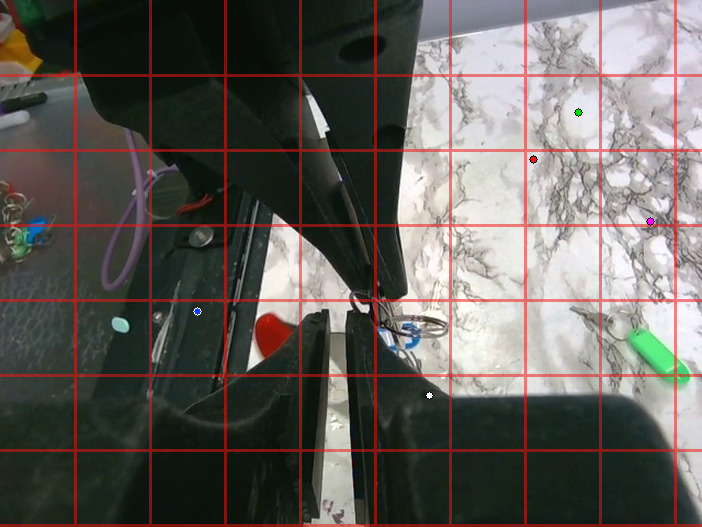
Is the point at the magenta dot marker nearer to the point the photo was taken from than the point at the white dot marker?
no
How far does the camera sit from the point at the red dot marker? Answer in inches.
~18 inches
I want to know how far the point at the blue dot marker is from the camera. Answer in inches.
~17 inches
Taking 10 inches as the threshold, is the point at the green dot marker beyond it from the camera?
yes
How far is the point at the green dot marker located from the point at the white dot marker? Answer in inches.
~20 inches
